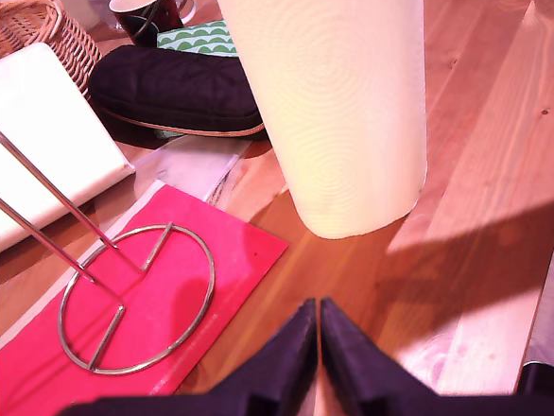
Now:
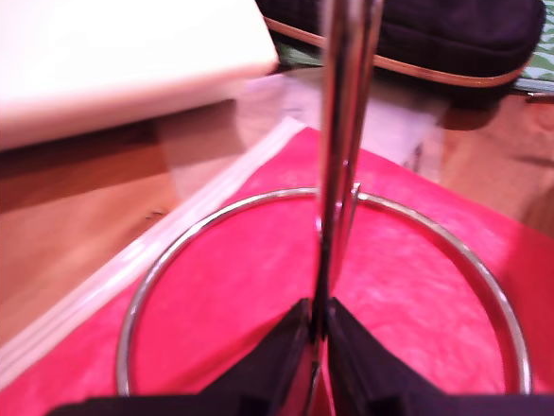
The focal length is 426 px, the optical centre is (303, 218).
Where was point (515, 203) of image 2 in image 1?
[266, 199]
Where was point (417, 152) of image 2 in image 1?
[225, 180]
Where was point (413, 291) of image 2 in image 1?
[196, 260]
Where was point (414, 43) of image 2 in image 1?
[210, 121]
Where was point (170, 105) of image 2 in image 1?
[89, 196]
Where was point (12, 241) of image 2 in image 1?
[38, 275]
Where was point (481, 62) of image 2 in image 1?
[244, 123]
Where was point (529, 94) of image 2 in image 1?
hidden
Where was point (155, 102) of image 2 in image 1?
[78, 200]
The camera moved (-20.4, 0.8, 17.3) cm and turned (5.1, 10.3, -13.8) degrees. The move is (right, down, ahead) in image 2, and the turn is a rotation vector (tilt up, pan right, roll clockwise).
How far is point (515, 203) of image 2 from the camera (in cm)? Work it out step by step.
Same point in image 1: (266, 199)
Lens distortion: small
Corrected for the turn = (266, 199) rotated by (-5.1, -10.3, 13.8) degrees = (189, 219)
Parallax in x = 189 - 515 = -326 px
Pixels from centre = 189 - 303 = -114 px
Depth = (focal length * move right - pixels from centre * move ahead) / parallax = (426 * (-20.4) - (-114) * 17.3) / (-326) = (-8690.4 - (-1972.2)) / (-326) = -6718.2 / (-326) = 20.6 cm
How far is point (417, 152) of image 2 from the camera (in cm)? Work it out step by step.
Same point in image 1: (225, 180)
Lens distortion: small
Corrected for the turn = (225, 180) rotated by (-5.1, -10.3, 13.8) degrees = (151, 189)
Parallax in x = 151 - 417 = -266 px
Pixels from centre = 151 - 303 = -152 px
Depth = (focal length * move right - pixels from centre * move ahead) / parallax = (426 * (-20.4) - (-152) * 17.3) / (-266) = (-8690.4 - (-2629.6)) / (-266) = -6060.8 / (-266) = 22.8 cm
